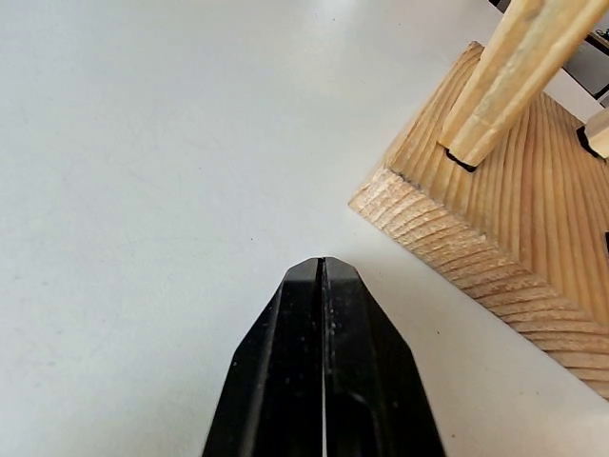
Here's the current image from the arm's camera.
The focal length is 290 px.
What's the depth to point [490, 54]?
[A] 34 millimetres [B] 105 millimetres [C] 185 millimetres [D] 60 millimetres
[B]
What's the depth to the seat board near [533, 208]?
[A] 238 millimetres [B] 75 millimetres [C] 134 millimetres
[C]
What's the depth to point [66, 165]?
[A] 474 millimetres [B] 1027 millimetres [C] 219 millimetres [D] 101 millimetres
[D]
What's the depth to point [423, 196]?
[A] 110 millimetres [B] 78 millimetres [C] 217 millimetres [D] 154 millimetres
[A]
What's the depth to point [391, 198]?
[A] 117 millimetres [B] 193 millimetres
[A]
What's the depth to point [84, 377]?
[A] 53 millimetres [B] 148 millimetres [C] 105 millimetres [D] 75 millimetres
[D]
